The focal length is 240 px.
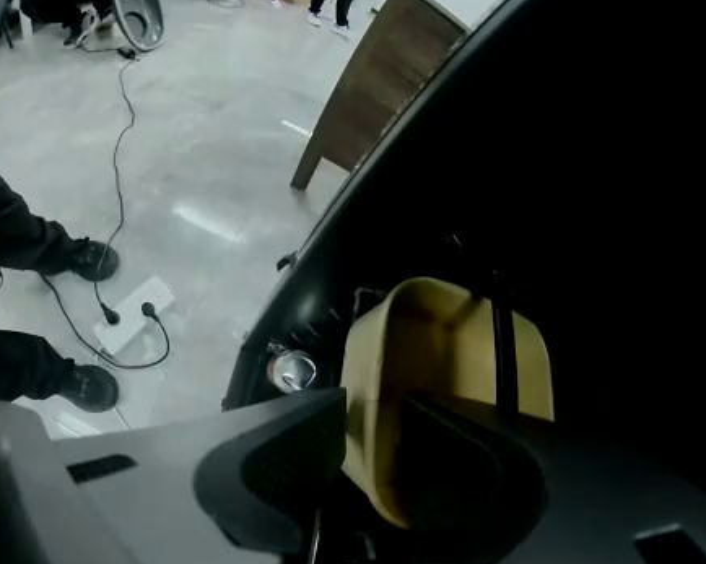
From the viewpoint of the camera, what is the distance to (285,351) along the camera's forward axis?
37.9 centimetres

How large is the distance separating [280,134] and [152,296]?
0.887 meters

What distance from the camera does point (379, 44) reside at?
452mm

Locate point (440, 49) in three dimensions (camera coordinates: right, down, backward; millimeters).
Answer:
(202, -561, -426)

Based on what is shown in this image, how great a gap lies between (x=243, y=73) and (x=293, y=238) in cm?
107.7

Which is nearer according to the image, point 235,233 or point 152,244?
point 152,244

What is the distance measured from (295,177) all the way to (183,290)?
1.933ft

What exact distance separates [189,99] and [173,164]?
418 millimetres

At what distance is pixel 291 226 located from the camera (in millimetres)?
910

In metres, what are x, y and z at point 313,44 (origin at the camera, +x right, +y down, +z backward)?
(-0.369, -1.951, -1.519)

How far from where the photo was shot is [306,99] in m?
1.212

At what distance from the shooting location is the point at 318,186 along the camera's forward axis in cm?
103.3

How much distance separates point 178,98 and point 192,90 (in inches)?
3.83

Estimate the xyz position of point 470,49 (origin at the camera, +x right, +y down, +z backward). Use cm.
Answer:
(3.7, -7.5, -5.4)

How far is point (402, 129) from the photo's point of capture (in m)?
0.083

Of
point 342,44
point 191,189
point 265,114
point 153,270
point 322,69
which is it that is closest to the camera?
point 153,270

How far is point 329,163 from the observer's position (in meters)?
1.112

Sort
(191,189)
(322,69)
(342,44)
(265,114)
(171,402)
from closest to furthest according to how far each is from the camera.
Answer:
(171,402)
(191,189)
(265,114)
(322,69)
(342,44)

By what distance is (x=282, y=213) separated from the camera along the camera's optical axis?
0.907 metres

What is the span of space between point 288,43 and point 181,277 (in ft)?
6.310

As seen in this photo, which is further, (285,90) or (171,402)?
(285,90)

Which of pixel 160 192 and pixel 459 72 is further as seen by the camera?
pixel 160 192

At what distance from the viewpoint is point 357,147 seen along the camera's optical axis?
29.45 inches
